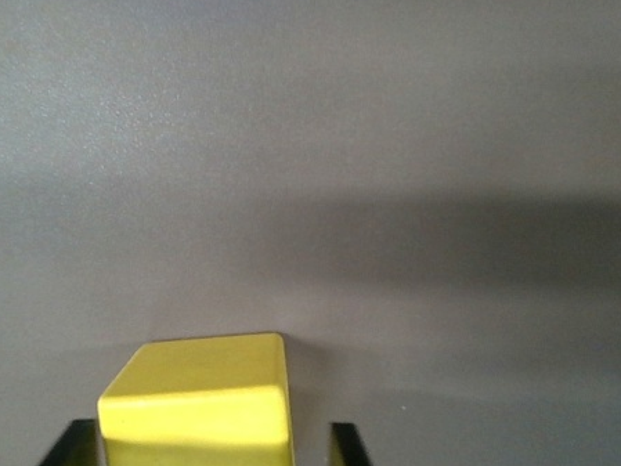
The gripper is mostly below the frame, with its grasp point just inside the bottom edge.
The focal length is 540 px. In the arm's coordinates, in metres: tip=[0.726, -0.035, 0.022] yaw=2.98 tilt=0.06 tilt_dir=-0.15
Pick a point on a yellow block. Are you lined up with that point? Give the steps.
Yellow block: pixel (195, 409)
Where the gripper would land: (217, 447)
Offset right in the picture ~ -0.002 m
Offset up in the picture ~ 0.023 m
Picture right, in the arm's axes = (cos(yaw), sin(yaw)) = (cos(2.98), sin(2.98)) = (-0.987, 0.161)
Picture up, in the arm's axes = (-sin(yaw), cos(yaw)) = (-0.161, -0.987)
Move = offset right * picture right + offset up * picture up = -0.002 * (-0.987, 0.161) + 0.023 * (-0.161, -0.987) = (-0.002, -0.023) m
Goal = tip + move = (0.726, -0.035) + (-0.002, -0.023) = (0.724, -0.058) m
Distance to move = sqrt((-0.002)**2 + (-0.023)**2) = 0.023 m
Lined up (within 0.02 m)? 0.023 >= 0.02, so no
